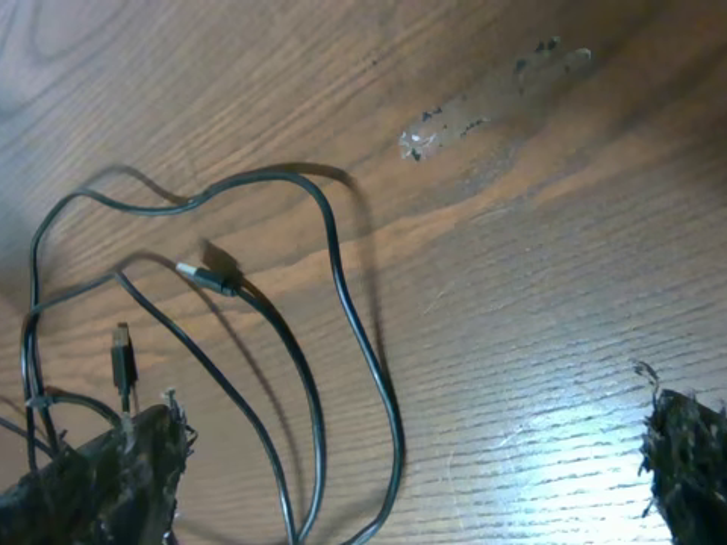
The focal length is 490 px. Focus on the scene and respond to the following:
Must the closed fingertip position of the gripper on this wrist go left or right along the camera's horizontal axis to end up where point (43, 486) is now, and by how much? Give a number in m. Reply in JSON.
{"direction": "left", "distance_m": 0.047}

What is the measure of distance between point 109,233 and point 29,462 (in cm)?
24.5

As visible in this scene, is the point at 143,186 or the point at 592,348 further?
the point at 143,186

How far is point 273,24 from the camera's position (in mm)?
244

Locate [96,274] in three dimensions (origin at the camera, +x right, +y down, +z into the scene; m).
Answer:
(-0.185, 0.002, 0.355)

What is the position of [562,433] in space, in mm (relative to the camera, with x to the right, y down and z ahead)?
(77, 62, 183)

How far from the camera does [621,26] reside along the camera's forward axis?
0.16 meters

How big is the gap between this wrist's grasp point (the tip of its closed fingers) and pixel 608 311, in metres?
0.11

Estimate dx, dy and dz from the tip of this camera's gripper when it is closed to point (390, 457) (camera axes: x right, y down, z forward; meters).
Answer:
(0.006, 0.053, 0.136)

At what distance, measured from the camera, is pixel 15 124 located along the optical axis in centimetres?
39.8

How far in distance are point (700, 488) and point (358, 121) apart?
7.41 inches

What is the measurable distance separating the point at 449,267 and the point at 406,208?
0.03 meters

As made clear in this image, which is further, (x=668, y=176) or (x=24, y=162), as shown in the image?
(x=24, y=162)

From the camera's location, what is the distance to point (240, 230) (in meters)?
0.27

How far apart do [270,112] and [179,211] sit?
8.8 cm

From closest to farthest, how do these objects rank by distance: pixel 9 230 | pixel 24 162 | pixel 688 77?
pixel 688 77 → pixel 24 162 → pixel 9 230

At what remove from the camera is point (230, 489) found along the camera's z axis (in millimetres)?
298

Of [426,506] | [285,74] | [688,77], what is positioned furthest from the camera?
[285,74]

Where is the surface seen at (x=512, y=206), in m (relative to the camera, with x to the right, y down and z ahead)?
(0.058, -0.025, 0.186)

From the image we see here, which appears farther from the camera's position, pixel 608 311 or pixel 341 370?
pixel 341 370

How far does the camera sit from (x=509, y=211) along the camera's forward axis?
0.19m

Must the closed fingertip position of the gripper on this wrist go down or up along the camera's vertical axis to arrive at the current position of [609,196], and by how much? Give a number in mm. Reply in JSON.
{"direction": "up", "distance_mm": 61}

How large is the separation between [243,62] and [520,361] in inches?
7.92

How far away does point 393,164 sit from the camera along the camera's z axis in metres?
0.21

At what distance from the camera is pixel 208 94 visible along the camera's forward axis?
0.28m

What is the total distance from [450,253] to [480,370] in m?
0.05

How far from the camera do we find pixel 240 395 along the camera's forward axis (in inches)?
11.18
